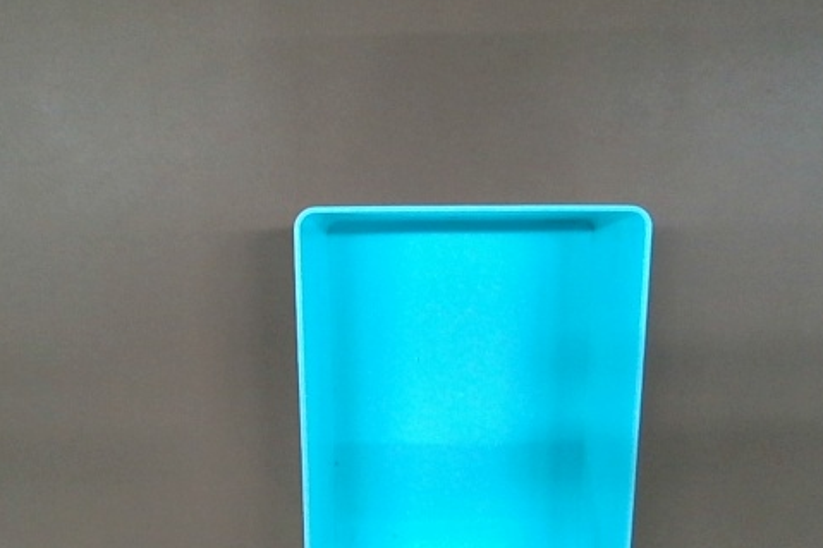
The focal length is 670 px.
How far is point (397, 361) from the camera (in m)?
0.56
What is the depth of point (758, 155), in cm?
52.9
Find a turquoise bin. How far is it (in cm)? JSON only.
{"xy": [471, 337], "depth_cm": 55.8}
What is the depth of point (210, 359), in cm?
57.3
